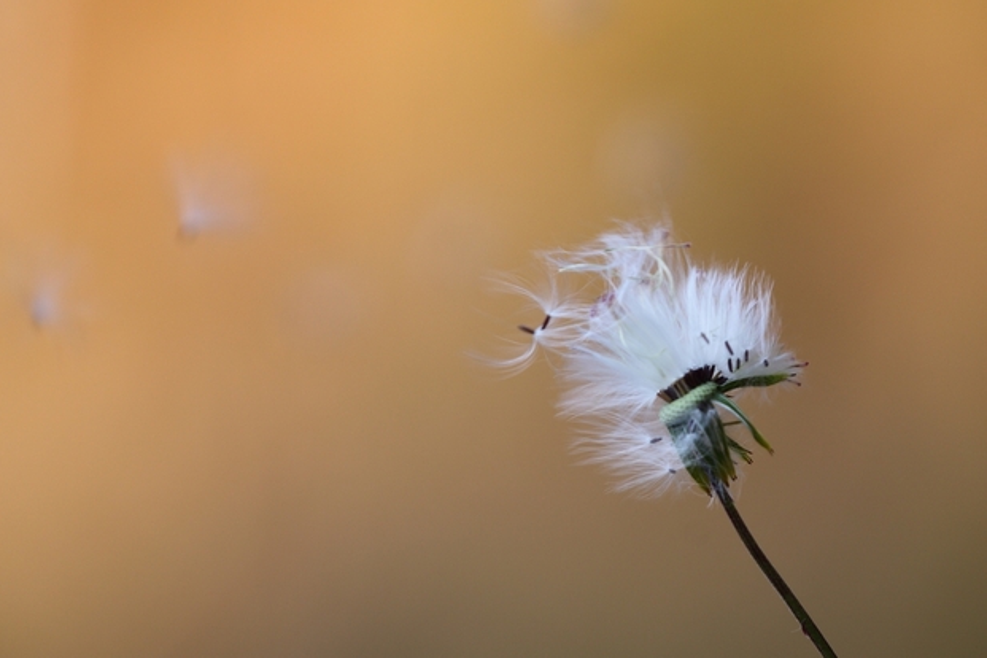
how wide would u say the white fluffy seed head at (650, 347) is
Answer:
2.0 cm
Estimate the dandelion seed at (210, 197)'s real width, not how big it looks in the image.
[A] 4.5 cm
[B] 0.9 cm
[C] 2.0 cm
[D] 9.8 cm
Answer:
[B] 0.9 cm
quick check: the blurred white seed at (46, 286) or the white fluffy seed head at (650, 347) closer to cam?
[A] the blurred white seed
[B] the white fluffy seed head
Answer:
[B] the white fluffy seed head
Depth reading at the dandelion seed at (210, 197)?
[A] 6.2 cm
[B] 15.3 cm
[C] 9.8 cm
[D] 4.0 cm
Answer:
[C] 9.8 cm
